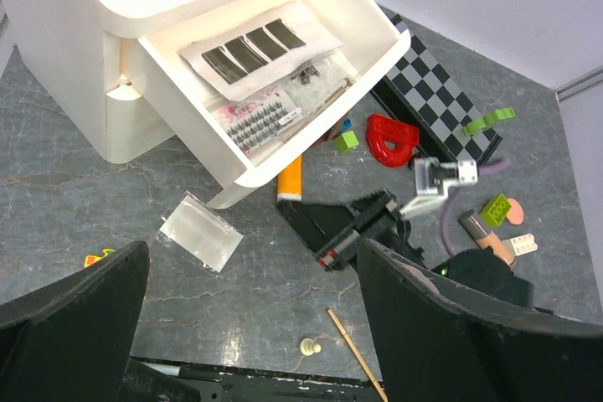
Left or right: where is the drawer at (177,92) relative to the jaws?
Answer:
left
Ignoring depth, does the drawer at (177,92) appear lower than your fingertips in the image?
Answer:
no
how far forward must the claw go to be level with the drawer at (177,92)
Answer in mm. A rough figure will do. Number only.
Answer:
151
